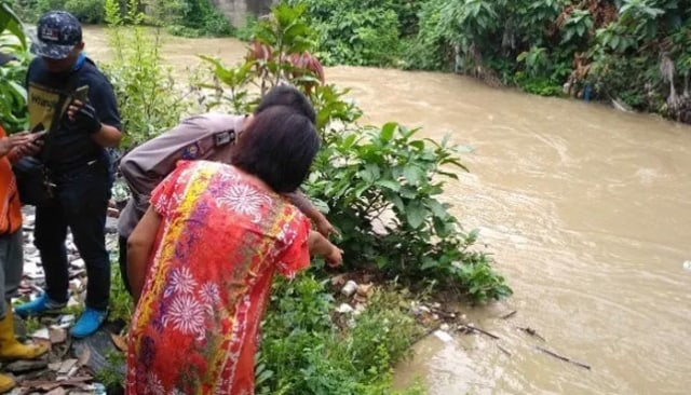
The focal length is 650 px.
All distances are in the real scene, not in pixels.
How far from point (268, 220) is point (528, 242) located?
14.6 ft

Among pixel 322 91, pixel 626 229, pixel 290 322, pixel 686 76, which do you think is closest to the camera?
pixel 290 322

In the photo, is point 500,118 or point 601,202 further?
point 500,118

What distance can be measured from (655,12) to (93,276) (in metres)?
9.36

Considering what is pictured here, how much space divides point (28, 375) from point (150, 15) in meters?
4.16

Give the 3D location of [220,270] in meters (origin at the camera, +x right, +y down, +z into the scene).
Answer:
(-0.31, 0.18, 1.64)

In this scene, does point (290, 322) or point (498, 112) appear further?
point (498, 112)

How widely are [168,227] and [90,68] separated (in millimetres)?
1236

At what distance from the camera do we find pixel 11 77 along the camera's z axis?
12.1 ft

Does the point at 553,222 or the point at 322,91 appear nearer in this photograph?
the point at 322,91

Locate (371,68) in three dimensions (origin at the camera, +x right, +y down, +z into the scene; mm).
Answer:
(544, -2655, 13414)

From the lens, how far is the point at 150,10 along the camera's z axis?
632 centimetres

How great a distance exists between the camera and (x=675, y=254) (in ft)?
18.2

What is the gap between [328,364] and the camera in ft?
9.60

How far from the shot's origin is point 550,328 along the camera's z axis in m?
4.28

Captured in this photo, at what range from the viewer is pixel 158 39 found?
5266 millimetres

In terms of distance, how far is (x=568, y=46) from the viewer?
11578 millimetres

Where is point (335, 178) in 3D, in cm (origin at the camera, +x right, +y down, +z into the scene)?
(-7, -12, 429)

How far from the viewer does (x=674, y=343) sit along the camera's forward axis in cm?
421

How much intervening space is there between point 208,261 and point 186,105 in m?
3.85

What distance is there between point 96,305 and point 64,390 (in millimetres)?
451

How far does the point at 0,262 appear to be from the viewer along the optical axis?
98.9 inches

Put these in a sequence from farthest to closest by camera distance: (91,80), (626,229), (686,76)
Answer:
(686,76) > (626,229) > (91,80)
